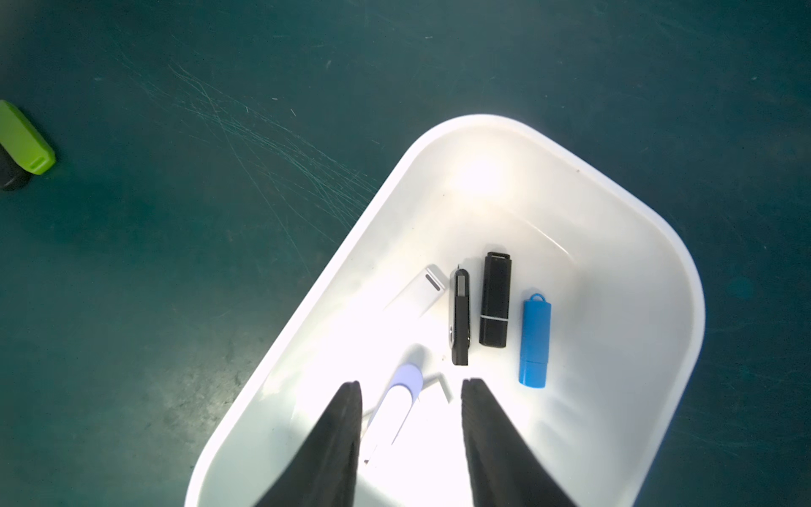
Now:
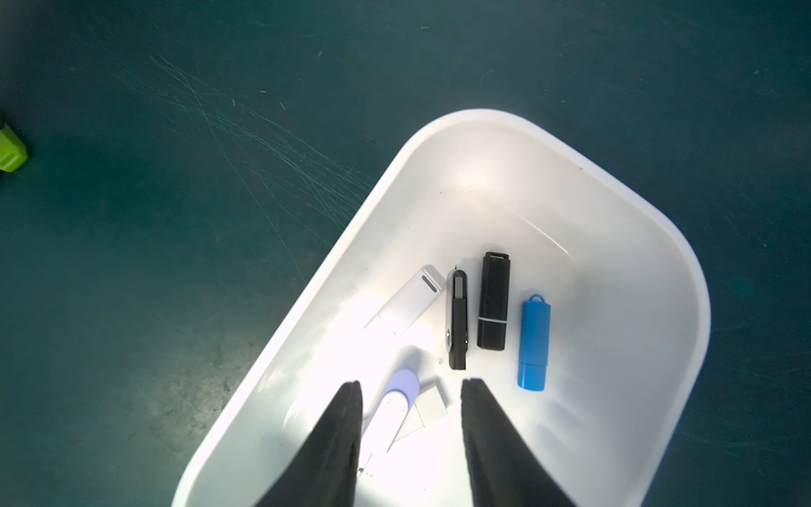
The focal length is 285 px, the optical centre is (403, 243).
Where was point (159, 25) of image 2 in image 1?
[178, 37]
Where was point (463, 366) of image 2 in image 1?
[465, 363]
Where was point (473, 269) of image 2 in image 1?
[475, 268]
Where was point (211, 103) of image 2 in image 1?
[225, 110]
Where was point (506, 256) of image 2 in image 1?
[507, 256]
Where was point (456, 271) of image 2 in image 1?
[459, 270]
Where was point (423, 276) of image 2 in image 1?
[427, 275]
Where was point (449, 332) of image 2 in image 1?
[451, 329]
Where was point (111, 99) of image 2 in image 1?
[132, 107]
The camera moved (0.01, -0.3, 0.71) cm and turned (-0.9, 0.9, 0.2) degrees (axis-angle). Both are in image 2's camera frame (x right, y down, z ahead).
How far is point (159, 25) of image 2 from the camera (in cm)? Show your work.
Same point in image 1: (178, 37)
Lens distortion: small, but non-square pixels can throw off triangulation
Depth ≈ 21.0 cm
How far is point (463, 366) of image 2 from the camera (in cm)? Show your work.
Same point in image 1: (465, 363)
Lens distortion: small
Without the rotation = (465, 363) rotated by (0.9, -0.9, -0.2) degrees = (460, 357)
Disparity in y = 357 − 366 = -9 px, too small to triangulate
Depth ≈ 18.1 cm
